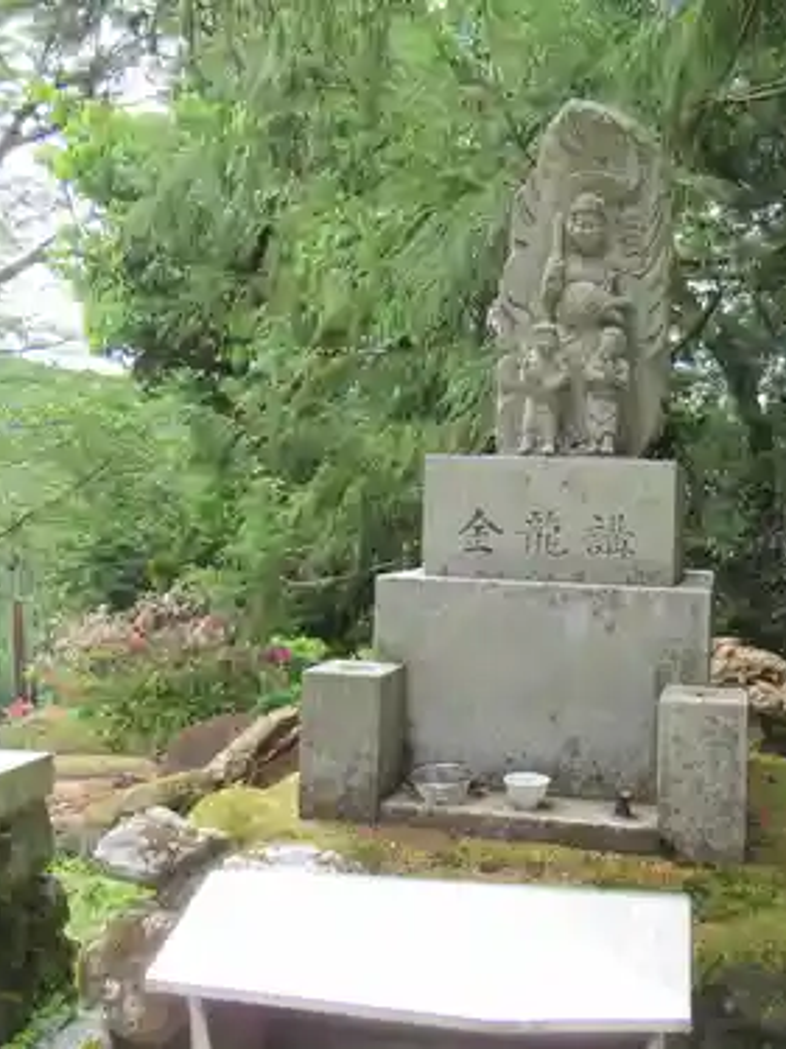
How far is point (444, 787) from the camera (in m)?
3.494
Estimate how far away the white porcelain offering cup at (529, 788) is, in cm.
341.0
